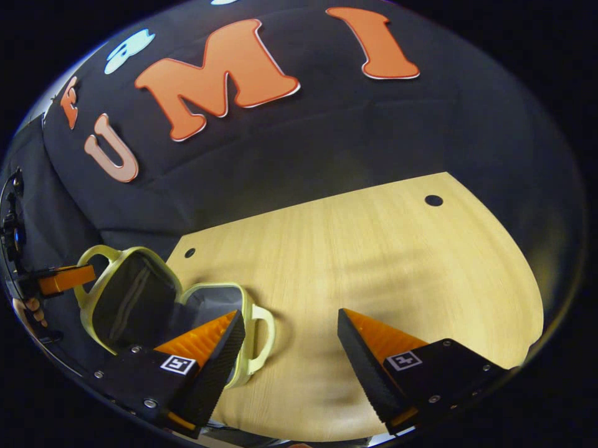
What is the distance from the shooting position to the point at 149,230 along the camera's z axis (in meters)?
0.657

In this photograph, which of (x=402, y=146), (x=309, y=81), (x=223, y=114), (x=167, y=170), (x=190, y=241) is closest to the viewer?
(x=309, y=81)

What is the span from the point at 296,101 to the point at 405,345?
1.668 ft

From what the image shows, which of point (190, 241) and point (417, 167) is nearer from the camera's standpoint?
point (417, 167)

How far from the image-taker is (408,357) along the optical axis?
2.54 inches

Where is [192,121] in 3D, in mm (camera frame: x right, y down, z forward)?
(-274, -314, 408)

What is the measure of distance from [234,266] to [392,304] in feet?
1.368

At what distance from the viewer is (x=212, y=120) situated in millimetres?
414

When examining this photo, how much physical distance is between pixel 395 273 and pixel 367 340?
0.301 metres

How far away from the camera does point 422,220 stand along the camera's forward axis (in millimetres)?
428

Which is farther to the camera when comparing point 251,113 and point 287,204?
point 287,204

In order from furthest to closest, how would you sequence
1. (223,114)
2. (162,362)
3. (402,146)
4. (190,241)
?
(190,241) > (402,146) > (223,114) > (162,362)

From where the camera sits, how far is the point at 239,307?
39.5 centimetres

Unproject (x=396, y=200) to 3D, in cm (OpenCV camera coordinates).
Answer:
(27.6, -7.5, 51.5)

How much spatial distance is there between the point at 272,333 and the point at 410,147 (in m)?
0.594

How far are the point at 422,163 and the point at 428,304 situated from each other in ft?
1.449

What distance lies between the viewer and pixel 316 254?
1.539 ft

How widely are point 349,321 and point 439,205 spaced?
1.590 ft

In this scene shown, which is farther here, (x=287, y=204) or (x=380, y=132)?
(x=287, y=204)

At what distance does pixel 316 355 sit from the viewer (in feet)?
0.897

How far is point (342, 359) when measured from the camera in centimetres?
25.4

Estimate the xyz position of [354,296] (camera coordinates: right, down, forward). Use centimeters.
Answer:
(10.8, 15.5, 34.9)

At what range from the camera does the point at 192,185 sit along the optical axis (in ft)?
1.890
